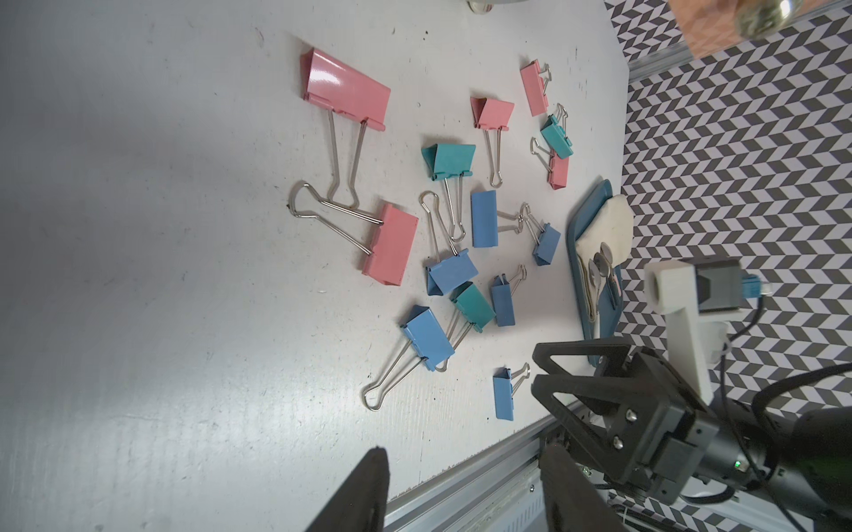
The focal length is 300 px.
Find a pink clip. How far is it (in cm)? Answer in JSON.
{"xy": [341, 91], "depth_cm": 18.4}
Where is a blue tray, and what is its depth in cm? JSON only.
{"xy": [601, 193], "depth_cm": 59.2}
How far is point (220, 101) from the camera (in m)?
0.151
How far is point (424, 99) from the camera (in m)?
0.250
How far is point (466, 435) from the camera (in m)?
0.319
